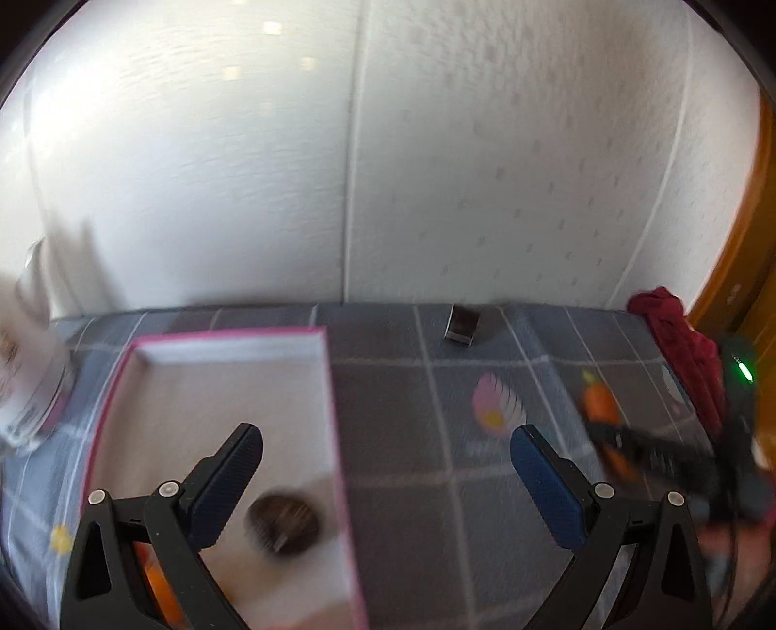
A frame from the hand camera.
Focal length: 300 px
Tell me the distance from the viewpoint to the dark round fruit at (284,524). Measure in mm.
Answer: Close to 131 millimetres.
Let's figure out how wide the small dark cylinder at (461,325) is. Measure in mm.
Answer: Something like 27 millimetres.
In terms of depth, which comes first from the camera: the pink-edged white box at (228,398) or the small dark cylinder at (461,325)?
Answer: The pink-edged white box, I think.
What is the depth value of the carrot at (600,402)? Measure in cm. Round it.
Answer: Its depth is about 20 centimetres.
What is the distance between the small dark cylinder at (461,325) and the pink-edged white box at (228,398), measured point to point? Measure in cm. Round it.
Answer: It comes to 21 centimetres.
